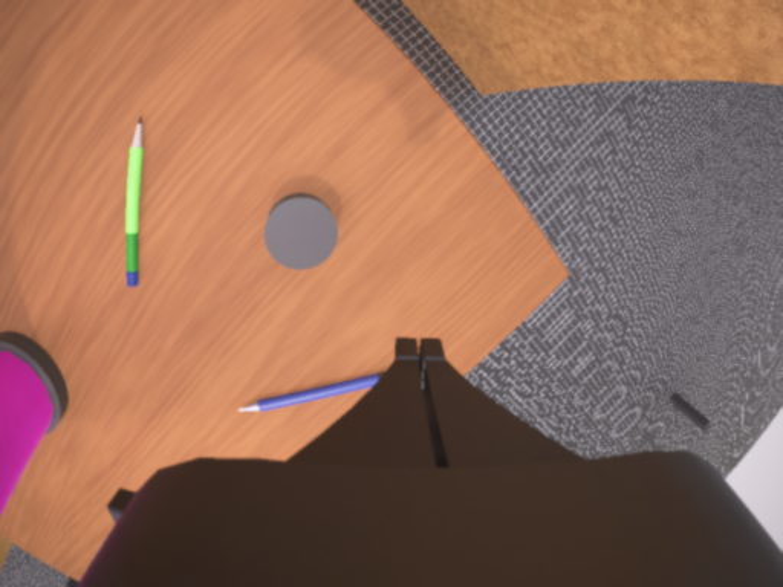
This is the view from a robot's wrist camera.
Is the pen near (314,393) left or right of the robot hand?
Left

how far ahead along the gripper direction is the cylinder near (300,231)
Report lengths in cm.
10.0 centimeters

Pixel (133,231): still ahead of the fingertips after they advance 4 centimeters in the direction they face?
Yes

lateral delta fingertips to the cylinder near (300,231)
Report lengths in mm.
Left by 61 millimeters

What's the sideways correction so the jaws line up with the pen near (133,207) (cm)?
Left by 16.5 centimeters

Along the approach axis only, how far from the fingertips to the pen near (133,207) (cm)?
8.6 centimeters

